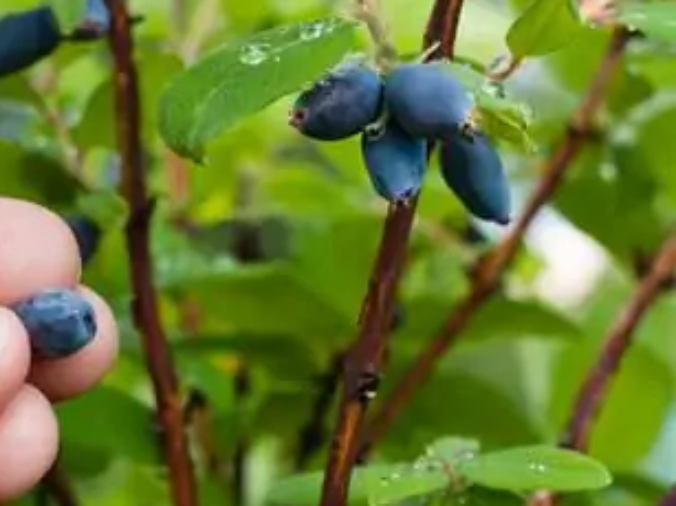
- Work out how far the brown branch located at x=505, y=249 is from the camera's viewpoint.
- roughly 57.4cm
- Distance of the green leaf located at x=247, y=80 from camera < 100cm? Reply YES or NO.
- YES
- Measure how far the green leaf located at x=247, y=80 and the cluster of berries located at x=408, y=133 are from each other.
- roughly 2.9cm
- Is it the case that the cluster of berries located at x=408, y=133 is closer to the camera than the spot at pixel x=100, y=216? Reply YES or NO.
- YES
